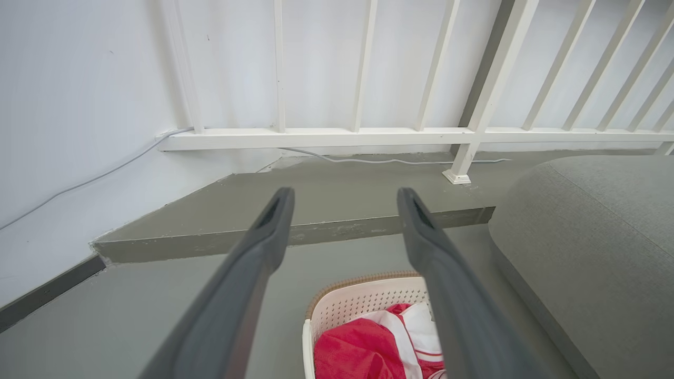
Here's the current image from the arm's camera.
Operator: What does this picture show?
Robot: A two-fingered gripper is held above a basket of red and white cloth on a grey floor, with a grey upholstered piece to the right and a white railing against a white wall behind.
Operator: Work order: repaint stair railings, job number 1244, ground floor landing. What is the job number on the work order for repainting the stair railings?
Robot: Job number 1244
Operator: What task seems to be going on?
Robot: Handling laundry with a gripper
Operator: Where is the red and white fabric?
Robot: It is inside the light-coloured basket on the floor.
Operator: Depth-wise, which is further back, the point at <105, 247> or the point at <532, 161>?
Robot: the point at <532, 161>
